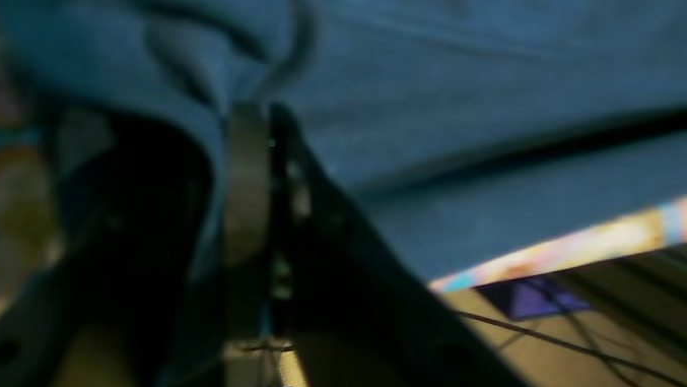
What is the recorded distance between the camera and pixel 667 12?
0.166 meters

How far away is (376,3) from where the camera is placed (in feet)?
0.418

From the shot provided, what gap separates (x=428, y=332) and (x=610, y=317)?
39.5 cm

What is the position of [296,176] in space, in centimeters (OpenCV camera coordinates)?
(-0.8, -0.3, 9.4)

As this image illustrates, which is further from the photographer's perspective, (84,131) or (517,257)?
(517,257)

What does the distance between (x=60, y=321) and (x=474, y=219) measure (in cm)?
11.6

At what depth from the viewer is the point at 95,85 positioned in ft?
0.342

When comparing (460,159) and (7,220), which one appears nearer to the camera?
(7,220)

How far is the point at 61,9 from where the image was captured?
9.9cm

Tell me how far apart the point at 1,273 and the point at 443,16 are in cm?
12.2

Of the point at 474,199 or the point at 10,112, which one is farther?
the point at 474,199

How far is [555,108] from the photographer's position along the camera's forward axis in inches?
6.27

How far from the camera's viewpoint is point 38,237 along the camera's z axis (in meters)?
0.120

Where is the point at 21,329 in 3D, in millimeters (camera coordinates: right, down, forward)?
(-38, 16, 61)

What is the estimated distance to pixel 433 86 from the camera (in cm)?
14.1

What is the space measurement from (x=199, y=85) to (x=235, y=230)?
0.033 metres

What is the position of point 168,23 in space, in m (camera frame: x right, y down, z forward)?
(-0.036, -0.035, 0.107)

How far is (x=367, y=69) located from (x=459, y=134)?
3.3 cm

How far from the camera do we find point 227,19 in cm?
11.3

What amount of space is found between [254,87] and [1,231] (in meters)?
0.067

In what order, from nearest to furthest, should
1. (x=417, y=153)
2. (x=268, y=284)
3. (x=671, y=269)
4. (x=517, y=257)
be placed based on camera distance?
1. (x=268, y=284)
2. (x=417, y=153)
3. (x=517, y=257)
4. (x=671, y=269)

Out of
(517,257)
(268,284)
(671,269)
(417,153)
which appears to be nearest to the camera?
(268,284)

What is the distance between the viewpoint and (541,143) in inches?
6.47
